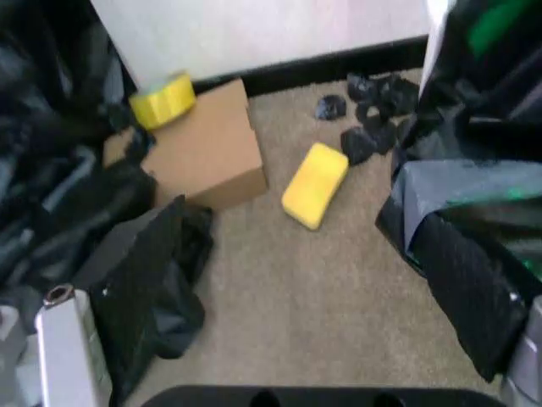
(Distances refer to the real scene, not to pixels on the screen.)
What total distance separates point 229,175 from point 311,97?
0.231 m

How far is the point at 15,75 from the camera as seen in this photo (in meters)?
0.401

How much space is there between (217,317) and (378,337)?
225 mm

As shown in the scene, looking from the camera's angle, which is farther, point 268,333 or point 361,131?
point 361,131

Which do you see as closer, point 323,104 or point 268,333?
point 268,333

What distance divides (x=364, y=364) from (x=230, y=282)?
8.14 inches

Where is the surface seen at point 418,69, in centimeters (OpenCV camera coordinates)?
(30.3, -20.7, 55.4)

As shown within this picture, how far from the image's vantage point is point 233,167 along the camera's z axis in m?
0.464

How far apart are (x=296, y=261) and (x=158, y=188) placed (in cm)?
25.8

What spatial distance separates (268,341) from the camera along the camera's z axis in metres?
0.378

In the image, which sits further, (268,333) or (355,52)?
(355,52)

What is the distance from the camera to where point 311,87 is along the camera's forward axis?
0.583m

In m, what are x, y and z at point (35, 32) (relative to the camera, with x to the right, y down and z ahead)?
(-0.362, -0.199, 0.419)

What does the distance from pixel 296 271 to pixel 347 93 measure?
30.8cm

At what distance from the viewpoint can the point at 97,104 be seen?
521 millimetres

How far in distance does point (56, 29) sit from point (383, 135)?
57.1 centimetres

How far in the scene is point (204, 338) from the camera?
0.397 metres

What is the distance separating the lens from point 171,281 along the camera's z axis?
36.5 cm

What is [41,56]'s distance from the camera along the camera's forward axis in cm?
43.0

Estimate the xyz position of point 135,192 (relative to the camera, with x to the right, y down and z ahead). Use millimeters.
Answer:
(-215, -16, 440)

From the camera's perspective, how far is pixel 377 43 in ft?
1.771
